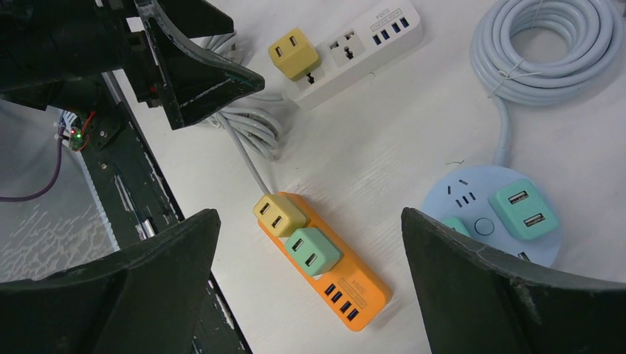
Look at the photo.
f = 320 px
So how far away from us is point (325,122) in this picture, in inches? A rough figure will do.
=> 15 inches.
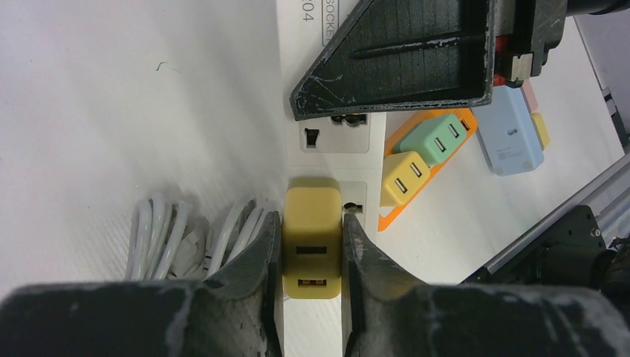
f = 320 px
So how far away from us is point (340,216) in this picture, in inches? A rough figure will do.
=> 5 inches.
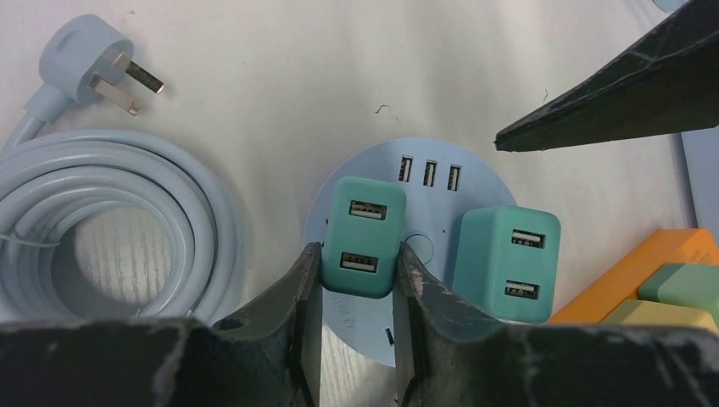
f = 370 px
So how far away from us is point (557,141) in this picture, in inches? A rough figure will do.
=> 5 inches.
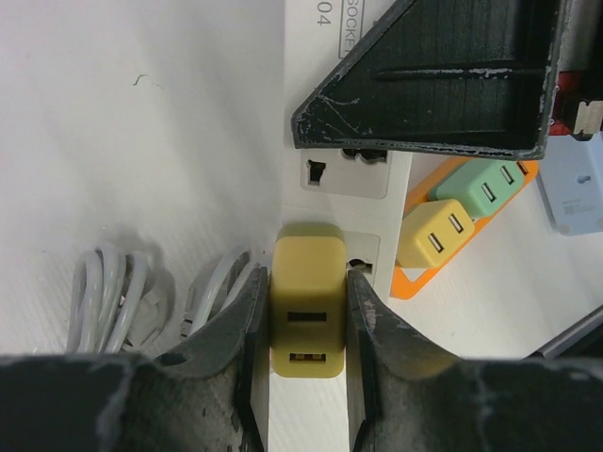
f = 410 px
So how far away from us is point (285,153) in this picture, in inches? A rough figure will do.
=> 6 inches.
